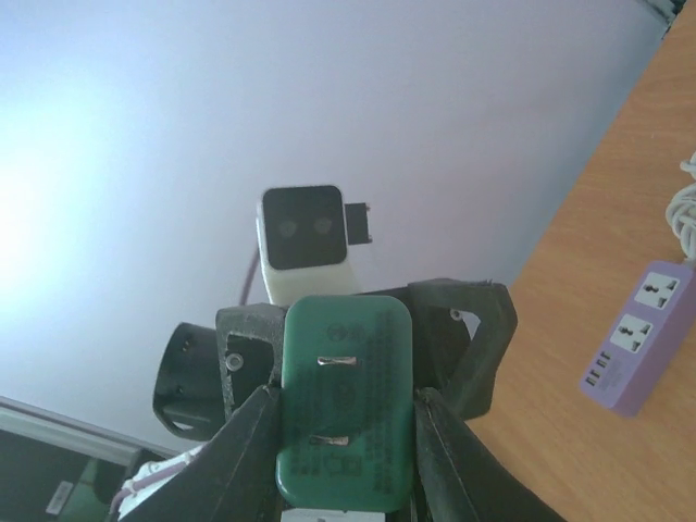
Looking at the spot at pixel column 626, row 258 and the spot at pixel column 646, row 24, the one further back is the spot at pixel column 646, row 24.
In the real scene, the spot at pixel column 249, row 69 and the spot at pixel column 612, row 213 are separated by 52.3 cm, point to point.
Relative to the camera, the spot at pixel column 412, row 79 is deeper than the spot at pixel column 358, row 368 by 53.8 cm.
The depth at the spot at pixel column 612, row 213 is 55.4 cm.
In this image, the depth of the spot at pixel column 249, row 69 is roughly 58.6 cm.
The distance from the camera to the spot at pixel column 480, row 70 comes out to 63.3 cm.
